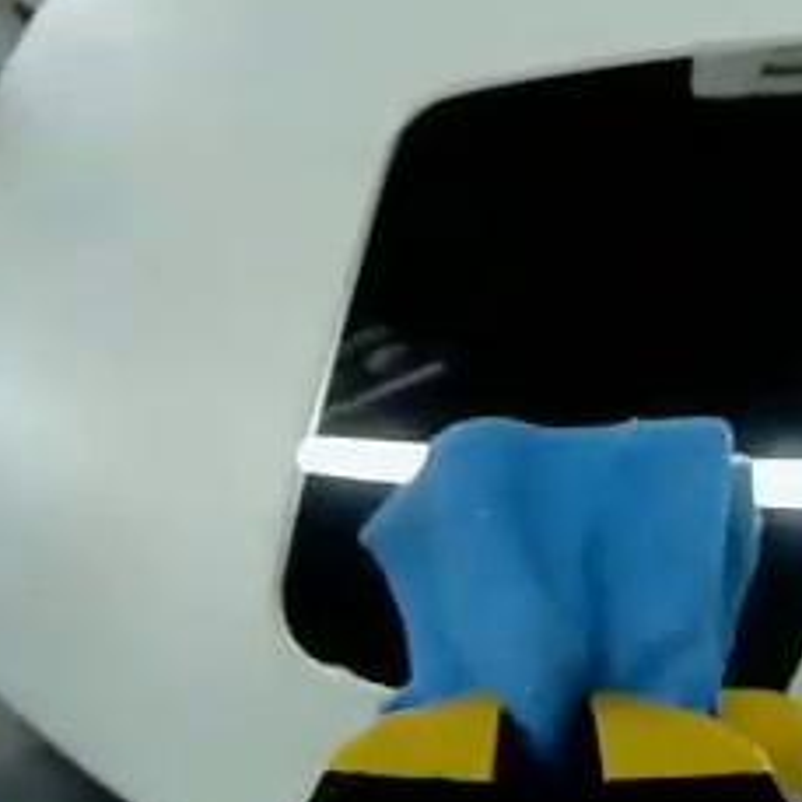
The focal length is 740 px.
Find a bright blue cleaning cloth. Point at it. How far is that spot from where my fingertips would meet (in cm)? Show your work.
Where the fingertips would meet: pixel (568, 664), depth: about 12.8 cm
Bright blue cleaning cloth: pixel (576, 562), depth: about 11.1 cm
Forward = object depth - fingertip depth = 11.1 - 12.8 = -1.7 cm
Right of the fingertips: about -0.1 cm
Down from the fingertips: about -2.5 cm
Total distance = sqrt(forward^2 + right^2 + down^2) = sqrt((-1.7)^2 + (-0.1)^2 + (-2.5)^2) = 3.0 cm
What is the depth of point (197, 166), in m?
0.276
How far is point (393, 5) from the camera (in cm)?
25.2
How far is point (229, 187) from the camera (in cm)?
25.8
